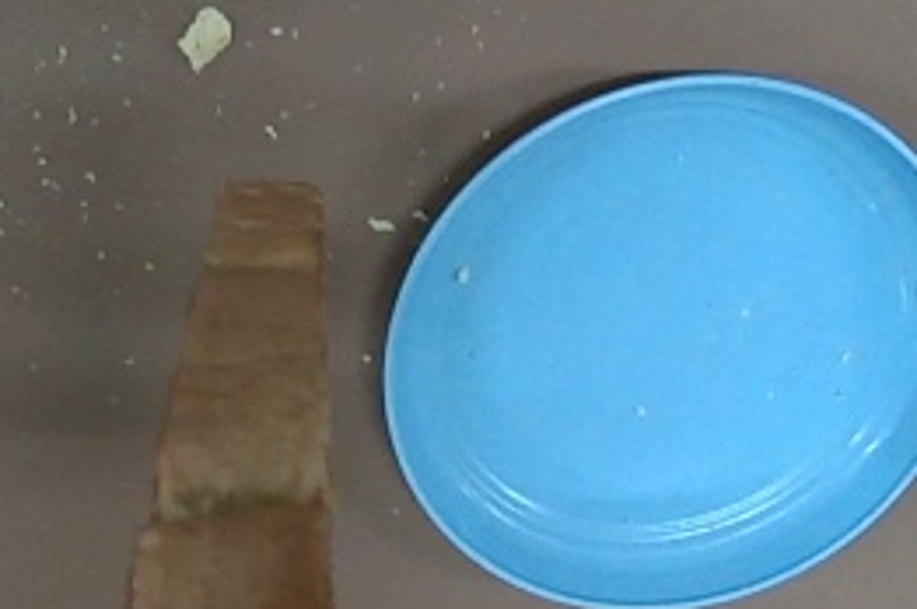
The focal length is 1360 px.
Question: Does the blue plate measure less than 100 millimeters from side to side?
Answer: No

